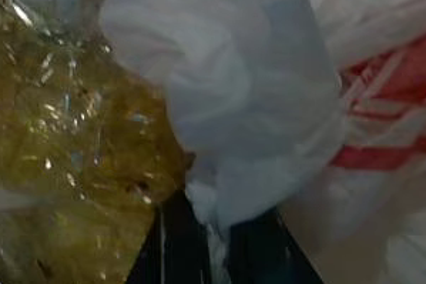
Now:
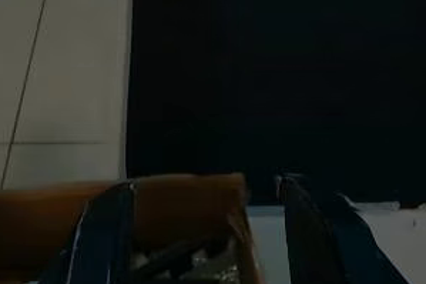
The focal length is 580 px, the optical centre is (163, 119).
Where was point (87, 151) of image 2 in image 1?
hidden
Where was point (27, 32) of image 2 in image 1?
hidden
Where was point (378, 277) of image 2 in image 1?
on the gripper
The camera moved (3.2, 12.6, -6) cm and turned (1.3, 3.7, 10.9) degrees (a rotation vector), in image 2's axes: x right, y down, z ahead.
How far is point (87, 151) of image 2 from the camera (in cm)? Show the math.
Same point in image 1: hidden, so can't triangulate
Estimated depth ≈ 95.7 cm
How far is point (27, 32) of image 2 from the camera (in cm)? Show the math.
Same point in image 1: hidden, so can't triangulate
Estimated depth ≈ 115.0 cm
